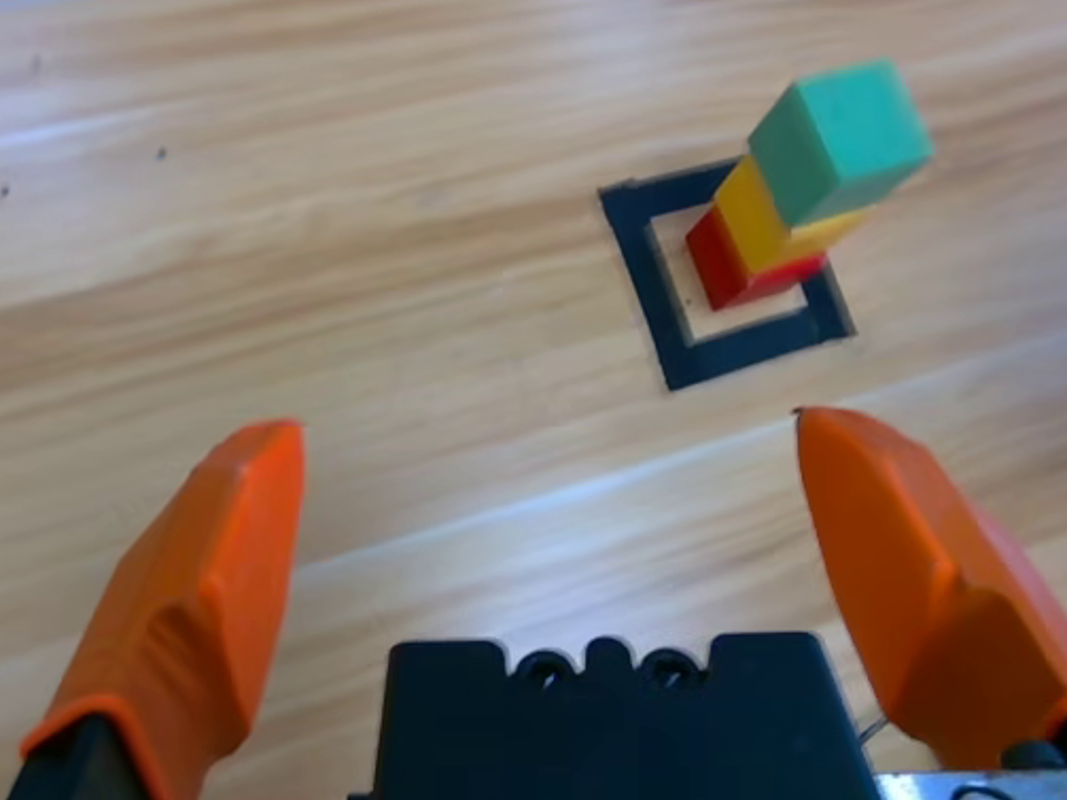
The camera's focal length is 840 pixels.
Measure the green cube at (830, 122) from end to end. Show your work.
Real size: about 5.2 cm
Opposite edges: (810, 77), (867, 205)
Size in pixels = sqrt((867 - 810)^2 + (205 - 77)^2) = 140 px
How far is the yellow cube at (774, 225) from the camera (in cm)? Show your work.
Real size: about 4.8 cm
Opposite edges: (716, 197), (823, 249)
Size in pixels = sqrt((823 - 716)^2 + (249 - 197)^2) = 119 px
Depth = focal length * real size / size in pixels = 840 * 4.8 / 119 = 33.9 cm
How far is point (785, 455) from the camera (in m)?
0.383
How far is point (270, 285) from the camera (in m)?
0.365
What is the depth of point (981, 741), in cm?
9.6
